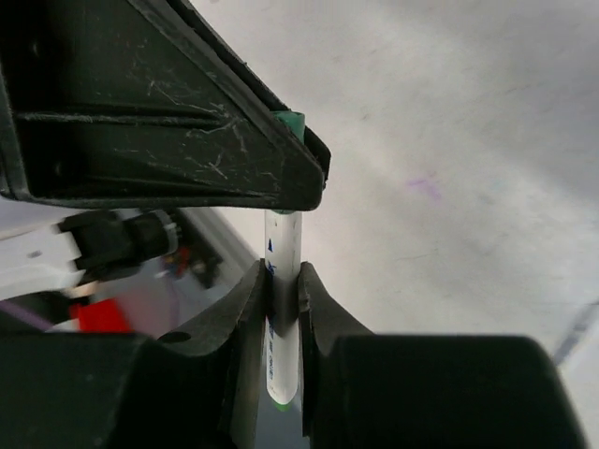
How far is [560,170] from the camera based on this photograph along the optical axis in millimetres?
197

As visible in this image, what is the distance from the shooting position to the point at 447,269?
260 millimetres

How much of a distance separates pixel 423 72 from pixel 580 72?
0.083 m

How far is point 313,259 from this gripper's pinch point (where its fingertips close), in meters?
0.208

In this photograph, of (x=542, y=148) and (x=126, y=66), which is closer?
(x=126, y=66)

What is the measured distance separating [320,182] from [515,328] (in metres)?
0.202

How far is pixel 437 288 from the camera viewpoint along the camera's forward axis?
0.270 meters

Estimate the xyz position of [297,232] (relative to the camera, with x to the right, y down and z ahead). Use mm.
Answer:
(-1, 1, 129)

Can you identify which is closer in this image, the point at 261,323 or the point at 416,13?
the point at 261,323

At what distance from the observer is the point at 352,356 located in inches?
1.34

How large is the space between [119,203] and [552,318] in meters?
0.244

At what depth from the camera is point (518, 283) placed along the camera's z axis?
9.01 inches

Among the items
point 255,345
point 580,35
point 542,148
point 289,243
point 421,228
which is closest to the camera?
point 255,345

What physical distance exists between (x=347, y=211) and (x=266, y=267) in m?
0.184

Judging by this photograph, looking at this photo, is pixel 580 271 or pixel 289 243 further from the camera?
pixel 580 271

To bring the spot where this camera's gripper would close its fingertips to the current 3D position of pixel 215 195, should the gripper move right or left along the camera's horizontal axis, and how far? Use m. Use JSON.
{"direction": "left", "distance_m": 0.019}

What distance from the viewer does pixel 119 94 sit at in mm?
99

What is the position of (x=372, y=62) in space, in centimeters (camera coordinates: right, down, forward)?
(5.1, -11.8, 25.6)

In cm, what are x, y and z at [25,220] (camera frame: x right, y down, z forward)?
(-52.1, -1.9, 69.0)

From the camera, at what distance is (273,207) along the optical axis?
0.111m

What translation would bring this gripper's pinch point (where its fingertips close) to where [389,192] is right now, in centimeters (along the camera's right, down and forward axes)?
(7.4, -4.5, 12.6)

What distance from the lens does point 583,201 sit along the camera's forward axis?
0.194m

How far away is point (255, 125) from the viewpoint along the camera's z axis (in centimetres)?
10.1

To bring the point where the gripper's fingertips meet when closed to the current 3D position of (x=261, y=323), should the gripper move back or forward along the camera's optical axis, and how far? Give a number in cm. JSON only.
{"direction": "back", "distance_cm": 3.6}

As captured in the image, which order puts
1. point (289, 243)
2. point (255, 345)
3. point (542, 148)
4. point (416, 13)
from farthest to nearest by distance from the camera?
point (416, 13) > point (542, 148) > point (289, 243) > point (255, 345)

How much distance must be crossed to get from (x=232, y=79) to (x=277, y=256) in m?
0.060

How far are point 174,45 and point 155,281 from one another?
63.6 centimetres
